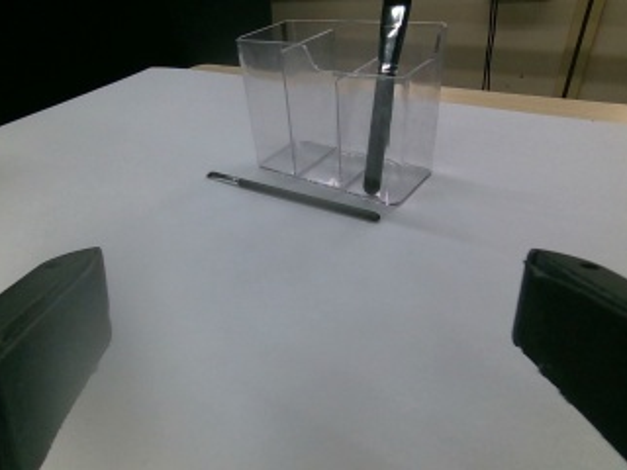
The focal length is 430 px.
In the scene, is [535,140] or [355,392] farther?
[535,140]

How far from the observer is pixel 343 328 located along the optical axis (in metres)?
0.21

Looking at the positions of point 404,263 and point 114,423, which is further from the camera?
point 404,263

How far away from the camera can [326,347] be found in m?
0.20

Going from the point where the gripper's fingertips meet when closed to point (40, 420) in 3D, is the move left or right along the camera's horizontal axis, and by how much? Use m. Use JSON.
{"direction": "left", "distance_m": 0.039}

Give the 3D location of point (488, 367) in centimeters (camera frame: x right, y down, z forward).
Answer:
(7.3, 5.6, 18.6)

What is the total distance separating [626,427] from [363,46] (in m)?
0.28

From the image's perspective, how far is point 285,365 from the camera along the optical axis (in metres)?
0.19

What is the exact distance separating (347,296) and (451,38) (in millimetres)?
1408

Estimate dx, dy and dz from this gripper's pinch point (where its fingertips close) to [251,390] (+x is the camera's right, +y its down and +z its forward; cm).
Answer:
(-2.5, 6.1, 7.0)

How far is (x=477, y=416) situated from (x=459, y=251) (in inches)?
3.96

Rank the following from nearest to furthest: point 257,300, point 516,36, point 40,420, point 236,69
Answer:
point 40,420 → point 257,300 → point 236,69 → point 516,36

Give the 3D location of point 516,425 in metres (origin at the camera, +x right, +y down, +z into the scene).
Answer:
(0.075, 0.071, 0.165)

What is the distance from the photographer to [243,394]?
18.1 cm

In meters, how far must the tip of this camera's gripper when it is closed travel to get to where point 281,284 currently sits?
0.12

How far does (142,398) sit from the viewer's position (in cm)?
18.2

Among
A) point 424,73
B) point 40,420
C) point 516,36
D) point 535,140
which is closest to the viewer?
point 40,420

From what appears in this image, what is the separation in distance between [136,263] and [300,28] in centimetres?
21.0

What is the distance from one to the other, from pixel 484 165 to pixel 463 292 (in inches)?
5.39

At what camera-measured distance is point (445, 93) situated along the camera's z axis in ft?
1.67

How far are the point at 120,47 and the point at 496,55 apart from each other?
109.7 centimetres

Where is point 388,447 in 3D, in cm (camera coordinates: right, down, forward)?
(2.8, 7.9, 16.1)

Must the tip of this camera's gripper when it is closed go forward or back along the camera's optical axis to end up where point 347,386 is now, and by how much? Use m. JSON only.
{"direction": "forward", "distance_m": 0.070}

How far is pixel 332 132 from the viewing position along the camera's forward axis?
281 mm

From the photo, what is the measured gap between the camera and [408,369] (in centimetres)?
18.8

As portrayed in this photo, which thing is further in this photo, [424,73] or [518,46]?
[518,46]

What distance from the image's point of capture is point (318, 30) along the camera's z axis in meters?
0.31
